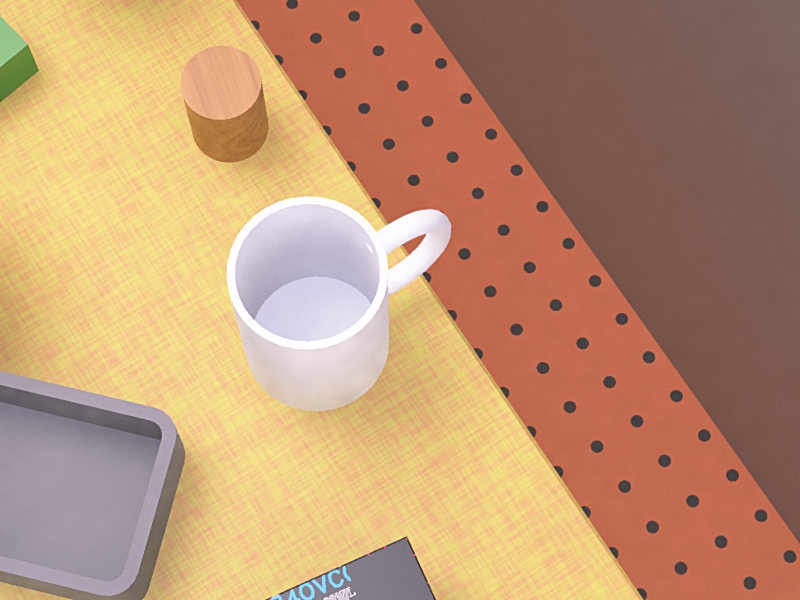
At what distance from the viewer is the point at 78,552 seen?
849 millimetres

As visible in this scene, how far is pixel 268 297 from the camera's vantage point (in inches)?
34.79

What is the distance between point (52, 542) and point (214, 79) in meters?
0.21

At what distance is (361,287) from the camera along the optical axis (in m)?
0.88

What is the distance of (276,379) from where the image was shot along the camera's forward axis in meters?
0.84

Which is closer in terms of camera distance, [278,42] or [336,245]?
[336,245]

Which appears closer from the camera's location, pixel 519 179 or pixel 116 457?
pixel 116 457

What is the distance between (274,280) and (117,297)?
0.07 meters

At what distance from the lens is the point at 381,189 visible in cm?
163.3

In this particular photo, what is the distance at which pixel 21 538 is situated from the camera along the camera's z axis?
85.0 cm

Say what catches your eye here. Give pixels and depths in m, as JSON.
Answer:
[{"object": "mug", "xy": [322, 294], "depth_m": 0.884}]

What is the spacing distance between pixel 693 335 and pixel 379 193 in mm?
302

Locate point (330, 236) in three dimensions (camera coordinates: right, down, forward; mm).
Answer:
(-30, -27, 833)

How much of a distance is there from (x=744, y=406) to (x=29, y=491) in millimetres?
749

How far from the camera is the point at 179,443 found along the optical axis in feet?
2.76

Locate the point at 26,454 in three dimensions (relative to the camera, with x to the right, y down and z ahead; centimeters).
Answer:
(-16.5, 6.8, 86.2)

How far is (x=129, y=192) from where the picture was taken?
2.965 ft

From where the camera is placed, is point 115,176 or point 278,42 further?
point 278,42
